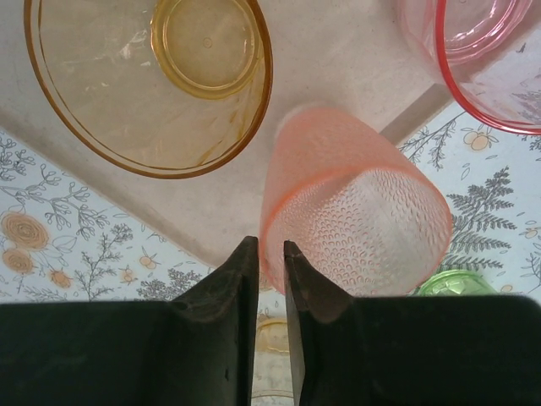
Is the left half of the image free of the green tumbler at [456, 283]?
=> Yes.
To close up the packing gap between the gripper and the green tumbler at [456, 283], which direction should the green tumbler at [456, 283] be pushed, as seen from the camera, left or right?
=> Left.
